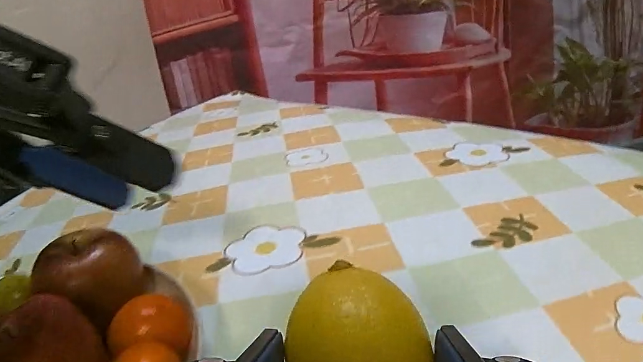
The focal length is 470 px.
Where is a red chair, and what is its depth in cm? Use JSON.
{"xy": [402, 73], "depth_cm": 91.9}
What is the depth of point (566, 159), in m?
0.365
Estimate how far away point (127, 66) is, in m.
1.078
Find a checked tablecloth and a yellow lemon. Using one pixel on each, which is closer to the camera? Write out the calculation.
Checked tablecloth: pixel (505, 245), depth ~ 26.9 cm
Yellow lemon: pixel (358, 350), depth ~ 12.4 cm
Comparison: 12.4 < 26.9
Closer to the camera: yellow lemon
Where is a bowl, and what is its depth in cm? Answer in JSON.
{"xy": [175, 295], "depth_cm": 22.3}
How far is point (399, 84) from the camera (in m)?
0.930
